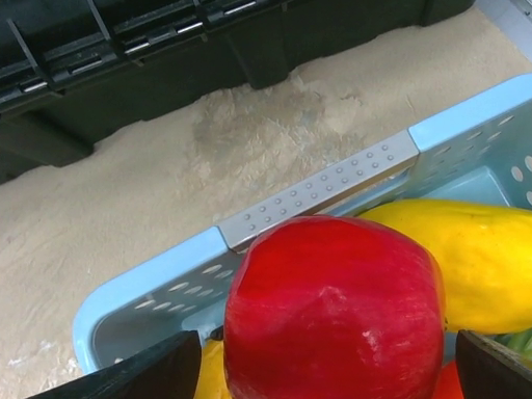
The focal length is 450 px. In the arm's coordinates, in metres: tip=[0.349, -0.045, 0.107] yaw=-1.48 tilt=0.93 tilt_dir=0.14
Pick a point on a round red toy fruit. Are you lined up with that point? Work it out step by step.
Round red toy fruit: at (336, 299)
Going straight down, the gripper lands at: (326, 341)
Error right in the image ≈ 0.005 m
Error up in the image ≈ 0.012 m
Image right, in the arm's axes = (cos(yaw), sin(yaw)) = (cos(-1.48), sin(-1.48)) = (0.091, -0.996)
Image up, in the arm's axes = (-sin(yaw), cos(yaw)) = (0.996, 0.091)
Move = error right * image right + error up * image up = 0.005 * (0.091, -0.996) + 0.012 * (0.996, 0.091) = (0.012, -0.004) m
Goal = tip + move = (0.349, -0.045) + (0.012, -0.004) = (0.361, -0.049) m
Distance to move = sqrt(0.012^2 + (-0.004)^2) = 0.013 m
Lined up (within 0.02 m)? 0.013 < 0.02, so yes
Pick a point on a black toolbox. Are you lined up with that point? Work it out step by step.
Black toolbox: at (35, 60)
Going straight down, the gripper lands at: (326, 341)
Error right in the image ≈ -0.090 m
Error up in the image ≈ 0.088 m
Image right, in the arm's axes = (cos(yaw), sin(yaw)) = (cos(-1.48), sin(-1.48)) = (0.091, -0.996)
Image up, in the arm's axes = (-sin(yaw), cos(yaw)) = (0.996, 0.091)
Move = error right * image right + error up * image up = -0.090 * (0.091, -0.996) + 0.088 * (0.996, 0.091) = (0.079, 0.098) m
Goal = tip + move = (0.349, -0.045) + (0.079, 0.098) = (0.428, 0.053) m
Distance to move = sqrt(0.079^2 + 0.098^2) = 0.126 m
Lined up (within 0.02 m)? 0.126 >= 0.02, so no
